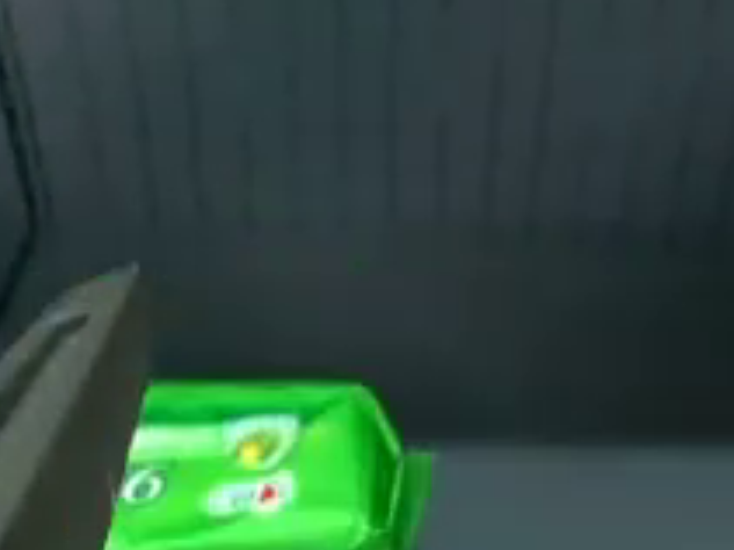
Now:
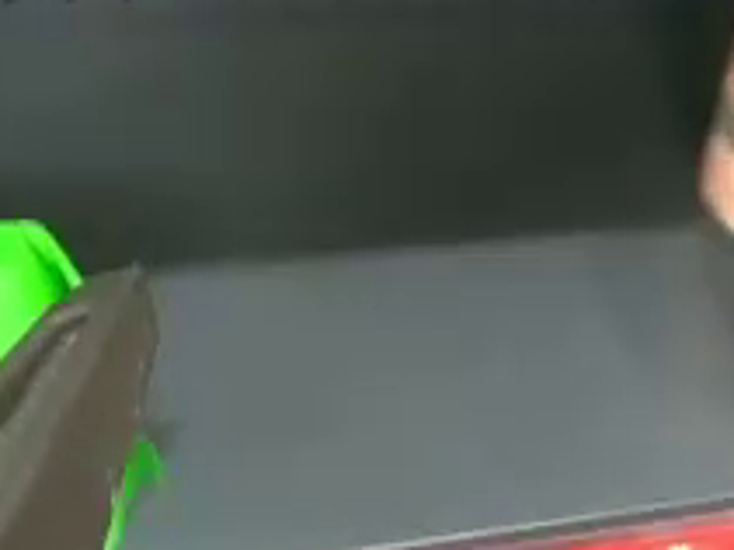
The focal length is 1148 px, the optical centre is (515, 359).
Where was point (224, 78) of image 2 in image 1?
[511, 289]
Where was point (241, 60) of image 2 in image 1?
[528, 275]
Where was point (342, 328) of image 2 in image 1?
[595, 513]
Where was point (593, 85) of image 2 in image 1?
out of view
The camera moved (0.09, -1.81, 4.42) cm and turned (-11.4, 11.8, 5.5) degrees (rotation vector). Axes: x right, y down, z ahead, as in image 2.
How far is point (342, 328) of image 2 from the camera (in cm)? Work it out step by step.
In image 1: (595, 513)
Lens distortion: small
With the camera's turn undone = (595, 513) rotated by (11.4, -11.8, -5.5) degrees = (361, 286)
Parallax in y = 286 - 328 = -42 px
Pixels from centre = 286 - 359 = -73 px
Depth = (focal length * move down - pixels from centre * move ahead) / parallax = (1148 * (-1.81) - (-73) * 4.42) / (-42) = (-2077.88 - (-322.66)) / (-42) = -1755.22 / (-42) = 41.8 cm
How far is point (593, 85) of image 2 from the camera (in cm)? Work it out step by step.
In image 1: out of view, so can't triangulate
Estimated depth ~ 53.7 cm
